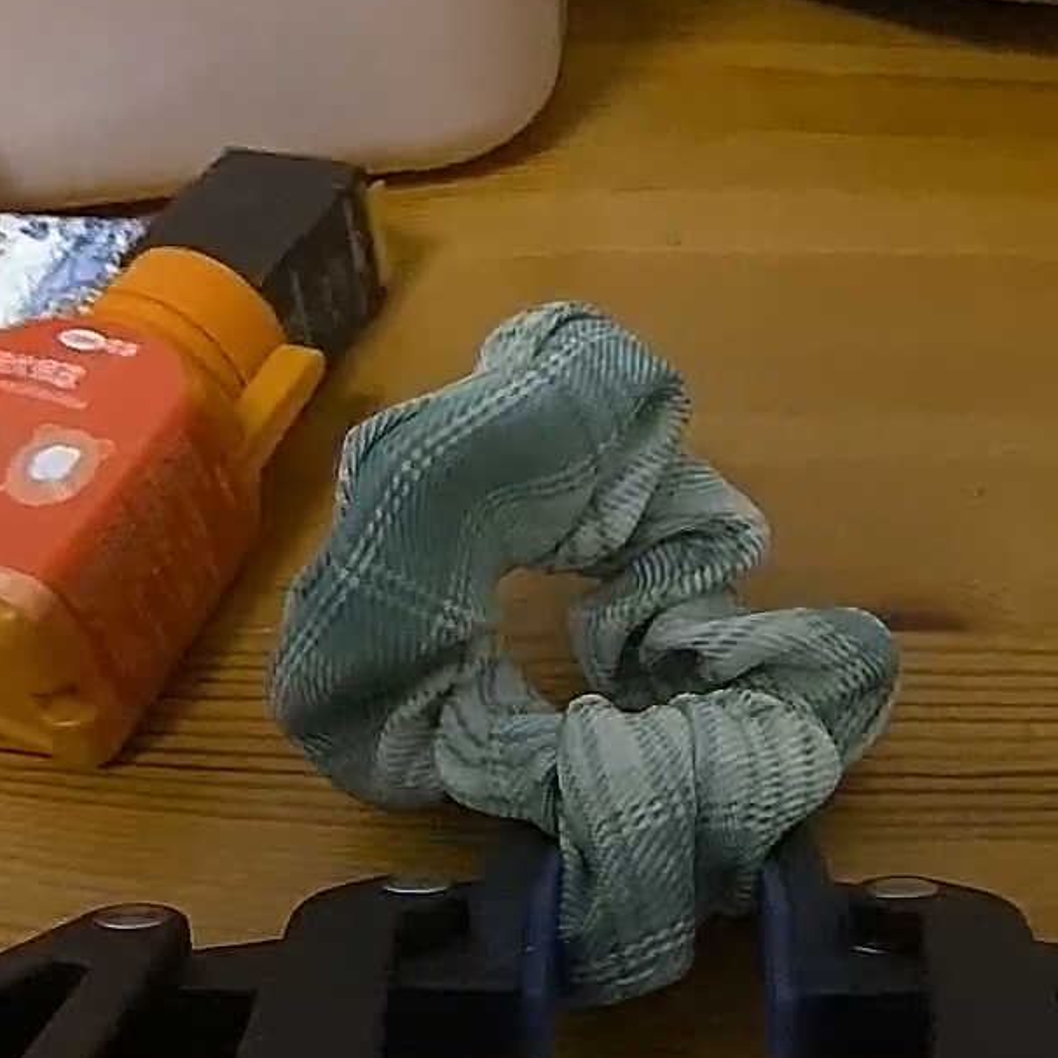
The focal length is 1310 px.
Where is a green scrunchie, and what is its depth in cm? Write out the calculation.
Location: (720, 723)
Opposite edges: (347, 438), (790, 828)
Size in pixels = sqrt((790 - 347)^2 + (828 - 438)^2) = 590 px
True size: about 5.9 cm
Distance from the camera = focal length * true size / size in pixels = 1310 * 5.9 / 590 = 13.1 cm
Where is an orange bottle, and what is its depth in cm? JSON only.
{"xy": [51, 526], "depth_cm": 16.3}
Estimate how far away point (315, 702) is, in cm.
13.2
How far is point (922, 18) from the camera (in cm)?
33.8
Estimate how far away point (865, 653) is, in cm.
14.2
